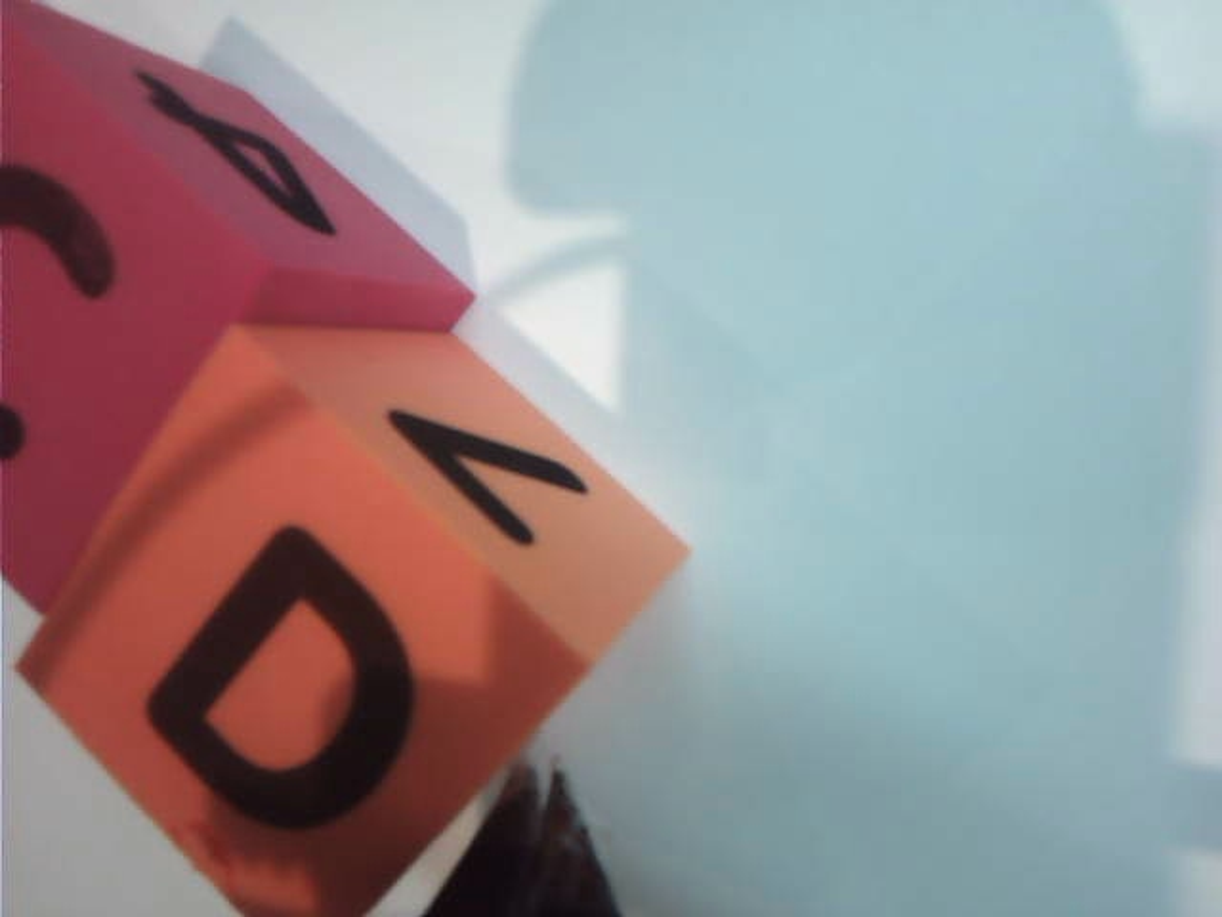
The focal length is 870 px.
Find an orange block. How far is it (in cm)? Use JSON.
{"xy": [354, 572], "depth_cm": 8.6}
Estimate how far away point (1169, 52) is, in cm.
10.8
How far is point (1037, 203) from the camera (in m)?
0.113
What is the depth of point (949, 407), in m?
0.119
